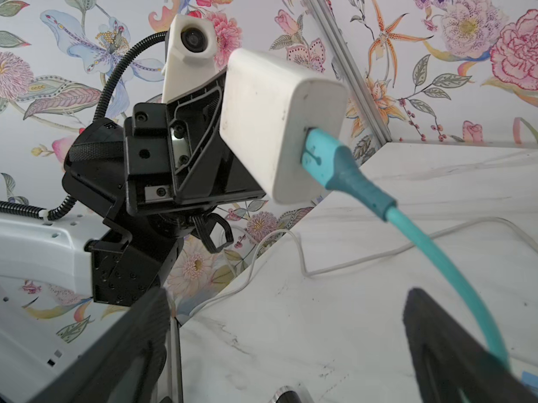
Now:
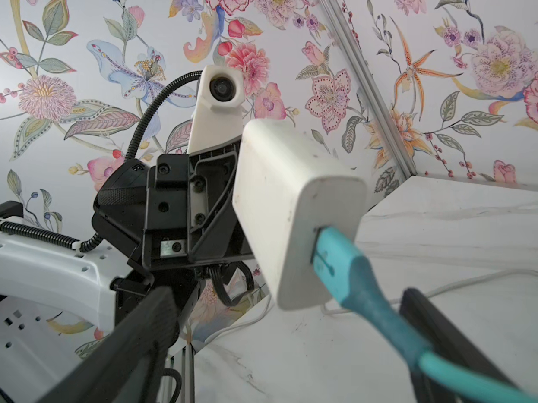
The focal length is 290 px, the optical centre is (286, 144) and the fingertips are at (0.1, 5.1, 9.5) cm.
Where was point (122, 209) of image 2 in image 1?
[96, 165]
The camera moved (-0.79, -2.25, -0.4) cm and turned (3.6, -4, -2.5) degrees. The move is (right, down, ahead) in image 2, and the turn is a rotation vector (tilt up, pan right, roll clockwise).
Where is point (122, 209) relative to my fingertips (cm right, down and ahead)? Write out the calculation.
Same point in image 1: (96, 165)
Lens distortion: small, but non-square pixels can throw off triangulation
Depth ≈ 23.4 cm
Right of the camera ≈ -13.3 cm
Down from the camera ≈ 4.9 cm
Offset = (right, down, depth) - fingertips = (-13.3, 4.9, 23.4) - (0.1, 5.1, 9.5) = (-13.4, -0.2, 13.9) cm
Between the fingers? no
